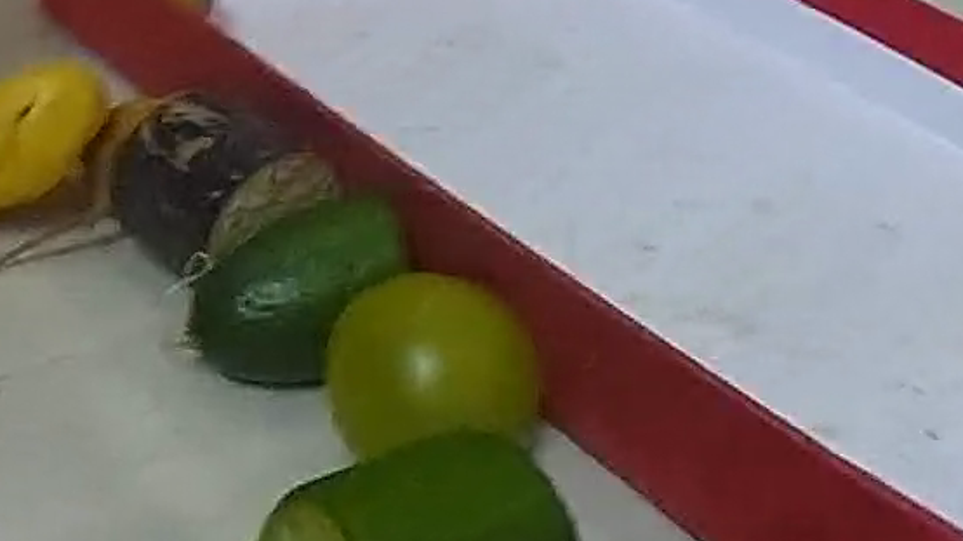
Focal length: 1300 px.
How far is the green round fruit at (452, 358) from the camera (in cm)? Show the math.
Physical span ≈ 3.5 cm
Opposite edges: (322, 370), (534, 352)
Apparent span = √((534 - 322)² + (370 - 352)²) = 213 px
Distance = focal length · physical span / apparent span = 1300 · 3.5 / 213 = 21.4 cm
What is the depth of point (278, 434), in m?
0.216
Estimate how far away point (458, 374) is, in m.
0.198
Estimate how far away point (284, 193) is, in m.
0.226
